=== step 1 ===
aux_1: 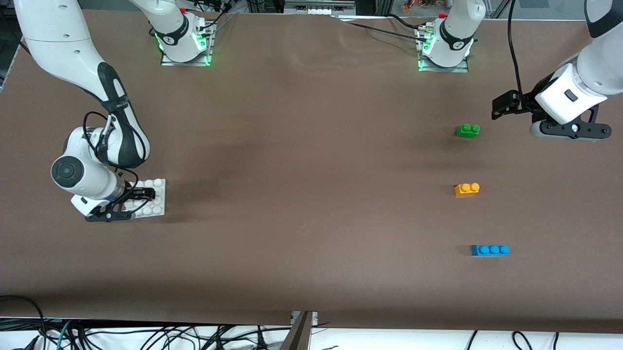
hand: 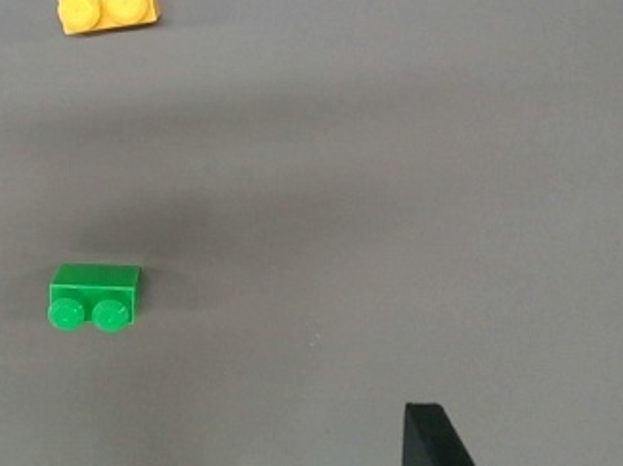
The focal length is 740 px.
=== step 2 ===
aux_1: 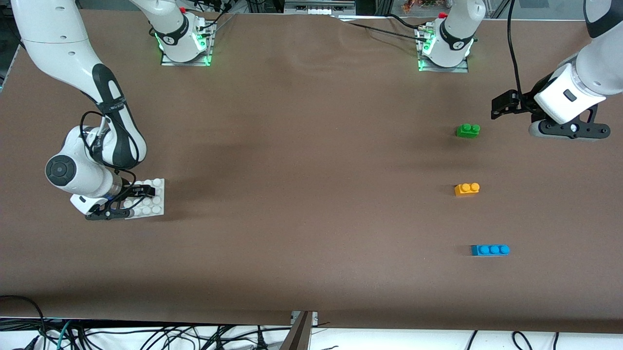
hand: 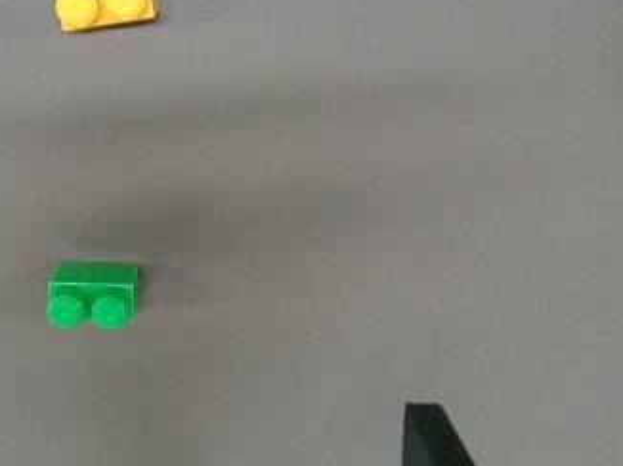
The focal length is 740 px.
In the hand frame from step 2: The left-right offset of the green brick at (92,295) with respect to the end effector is 9 cm left.
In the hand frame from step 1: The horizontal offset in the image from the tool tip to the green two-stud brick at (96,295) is 9 cm left.
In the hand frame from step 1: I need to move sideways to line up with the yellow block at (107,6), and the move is 7 cm left.
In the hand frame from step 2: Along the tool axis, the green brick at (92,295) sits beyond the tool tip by 37 cm.
